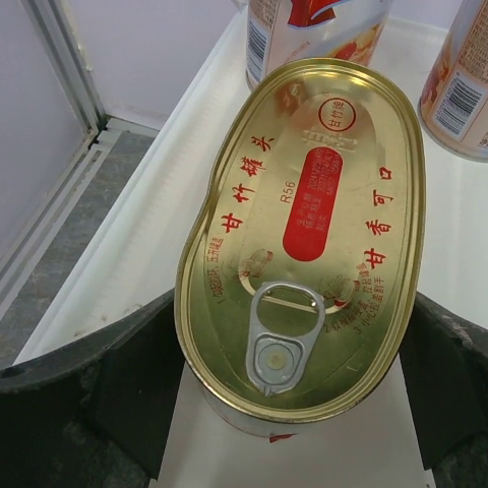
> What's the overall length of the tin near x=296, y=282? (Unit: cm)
approximately 13.9 centimeters
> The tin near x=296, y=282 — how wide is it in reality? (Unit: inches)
approximately 2.7 inches
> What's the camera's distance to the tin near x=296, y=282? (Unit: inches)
approximately 4.6 inches
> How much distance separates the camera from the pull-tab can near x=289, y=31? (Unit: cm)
approximately 16.9 centimeters
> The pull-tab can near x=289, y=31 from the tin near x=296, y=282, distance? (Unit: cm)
approximately 11.5 centimeters
